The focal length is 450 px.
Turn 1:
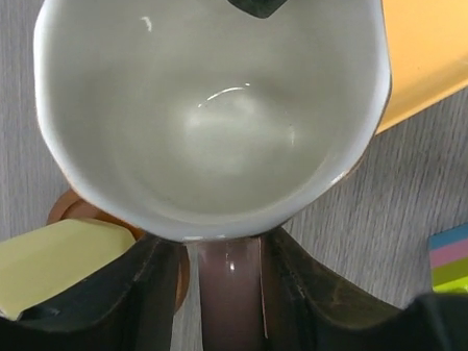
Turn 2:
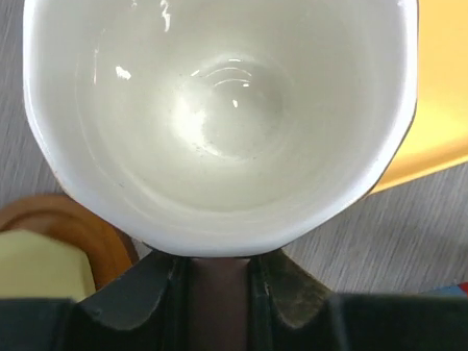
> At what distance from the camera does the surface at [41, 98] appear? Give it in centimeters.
9.2
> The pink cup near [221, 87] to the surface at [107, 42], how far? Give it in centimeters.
3.8
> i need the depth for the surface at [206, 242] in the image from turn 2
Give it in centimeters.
9.0
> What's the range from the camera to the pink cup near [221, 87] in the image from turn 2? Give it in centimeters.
13.6
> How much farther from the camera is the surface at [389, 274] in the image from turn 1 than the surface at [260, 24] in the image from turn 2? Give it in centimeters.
11.8
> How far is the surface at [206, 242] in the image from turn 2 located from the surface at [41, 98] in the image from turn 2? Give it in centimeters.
4.5
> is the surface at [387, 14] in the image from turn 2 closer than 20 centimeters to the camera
yes
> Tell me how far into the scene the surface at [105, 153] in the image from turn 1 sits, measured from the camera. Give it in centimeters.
10.9
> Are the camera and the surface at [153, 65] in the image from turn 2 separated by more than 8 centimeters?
yes
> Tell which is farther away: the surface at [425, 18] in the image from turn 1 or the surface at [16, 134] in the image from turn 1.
surface at [16, 134] in the image from turn 1
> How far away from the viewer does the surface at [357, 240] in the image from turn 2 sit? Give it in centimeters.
24.0
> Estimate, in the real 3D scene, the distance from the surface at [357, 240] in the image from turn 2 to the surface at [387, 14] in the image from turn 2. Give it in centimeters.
16.7
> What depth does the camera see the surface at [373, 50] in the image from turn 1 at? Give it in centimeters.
9.5
